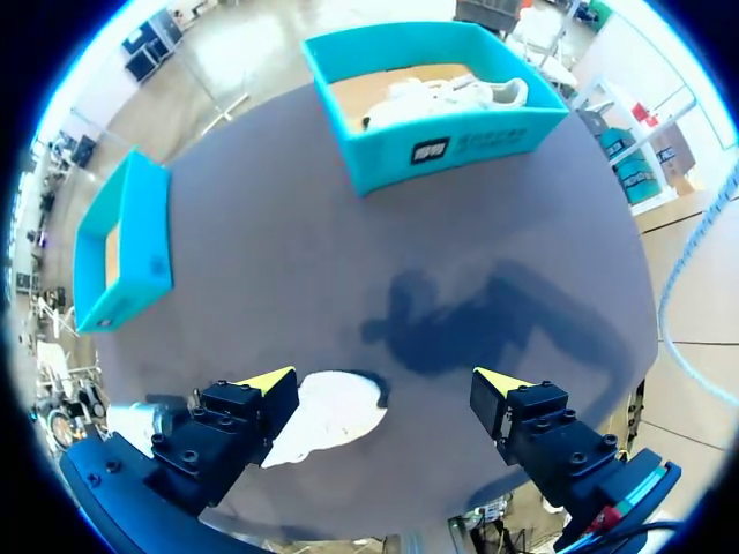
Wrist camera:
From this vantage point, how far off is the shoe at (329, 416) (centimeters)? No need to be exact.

25

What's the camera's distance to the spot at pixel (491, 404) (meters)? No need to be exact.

0.08

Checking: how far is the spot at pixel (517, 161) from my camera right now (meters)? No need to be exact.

0.37

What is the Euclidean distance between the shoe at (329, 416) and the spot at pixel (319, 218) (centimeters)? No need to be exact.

28

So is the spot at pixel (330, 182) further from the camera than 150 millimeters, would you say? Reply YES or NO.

YES

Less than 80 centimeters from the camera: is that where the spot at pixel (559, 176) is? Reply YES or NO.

YES

